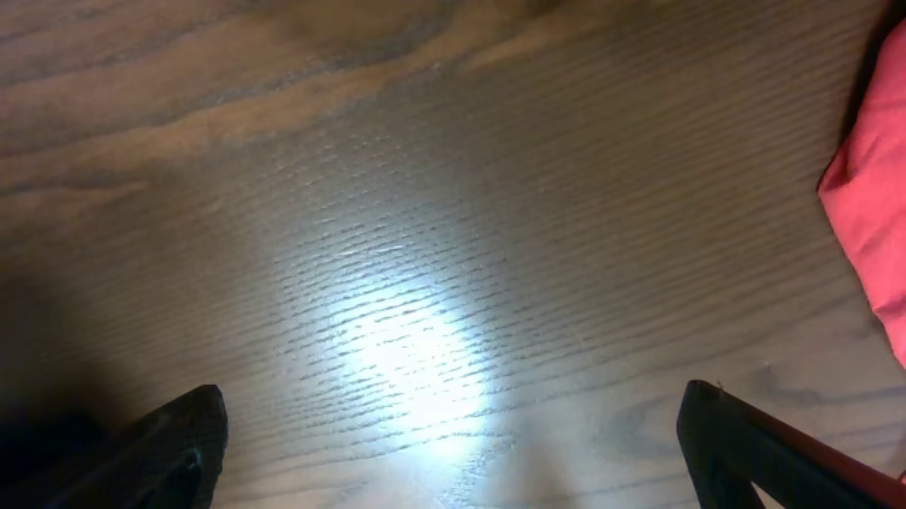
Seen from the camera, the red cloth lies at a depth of one hundred ninety-five millimetres.
